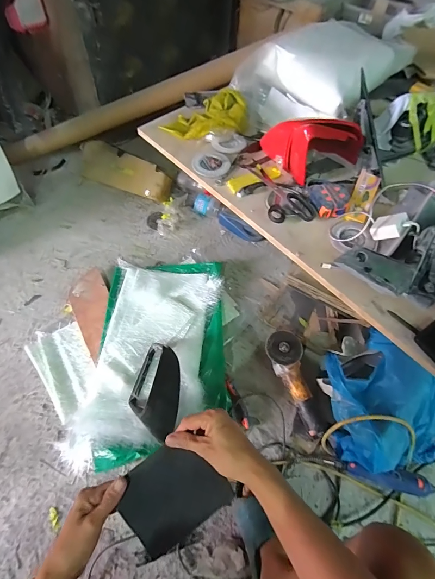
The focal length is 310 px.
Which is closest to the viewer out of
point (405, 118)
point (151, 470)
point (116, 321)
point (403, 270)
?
point (151, 470)

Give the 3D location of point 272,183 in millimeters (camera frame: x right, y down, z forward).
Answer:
(139, -266, 778)

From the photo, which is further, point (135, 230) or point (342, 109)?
point (135, 230)

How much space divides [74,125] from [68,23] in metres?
0.33

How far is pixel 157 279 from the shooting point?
1046 millimetres

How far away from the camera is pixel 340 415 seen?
2.496 feet

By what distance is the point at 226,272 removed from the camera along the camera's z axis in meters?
1.11

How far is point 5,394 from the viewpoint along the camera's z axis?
86.4cm

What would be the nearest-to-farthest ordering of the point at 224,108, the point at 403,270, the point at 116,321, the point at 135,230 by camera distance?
the point at 403,270
the point at 224,108
the point at 116,321
the point at 135,230

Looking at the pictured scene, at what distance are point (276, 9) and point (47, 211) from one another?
1.17 meters

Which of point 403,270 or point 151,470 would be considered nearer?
point 151,470

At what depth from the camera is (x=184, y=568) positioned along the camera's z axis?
0.68 metres

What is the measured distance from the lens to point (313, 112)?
89.4 cm

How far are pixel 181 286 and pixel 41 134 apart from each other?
0.92 meters

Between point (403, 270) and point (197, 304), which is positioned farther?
point (197, 304)

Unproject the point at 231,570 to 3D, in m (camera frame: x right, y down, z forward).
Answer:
(0.031, 0.621, 0.683)

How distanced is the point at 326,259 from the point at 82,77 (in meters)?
1.19

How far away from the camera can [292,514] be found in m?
0.35

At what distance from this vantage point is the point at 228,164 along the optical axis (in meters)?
0.80

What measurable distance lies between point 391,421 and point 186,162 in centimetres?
80.1

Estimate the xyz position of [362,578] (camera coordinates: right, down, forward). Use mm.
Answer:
(146, 290, 310)

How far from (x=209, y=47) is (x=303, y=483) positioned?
176.3 centimetres

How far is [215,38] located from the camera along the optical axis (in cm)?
142.5
